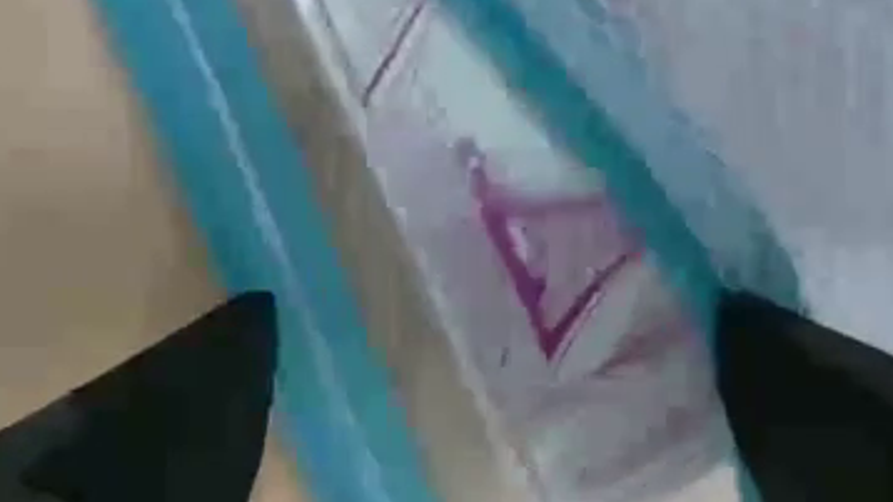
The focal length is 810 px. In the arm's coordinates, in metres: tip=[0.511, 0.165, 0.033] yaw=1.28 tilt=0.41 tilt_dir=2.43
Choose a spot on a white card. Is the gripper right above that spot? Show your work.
White card: at (507, 288)
Spot straight below the gripper: (500, 324)
Gap right in the image ≈ 0.000 m
Gap up in the image ≈ 0.005 m
Image right, in the arm's axes = (cos(yaw), sin(yaw)) = (cos(1.28), sin(1.28)) = (0.287, 0.958)
Image up, in the arm's axes = (-sin(yaw), cos(yaw)) = (-0.958, 0.287)
Move = gap right × image right + gap up × image up = 0.000 × (0.287, 0.958) + 0.005 × (-0.958, 0.287) = (-0.005, 0.001) m
Goal = tip + move = (0.511, 0.165) + (-0.005, 0.001) = (0.506, 0.166) m
Length of the move = √((-0.005)² + 0.001²) = 0.005 m
Lined up (within 0.02 m)? 0.005 < 0.02, so yes
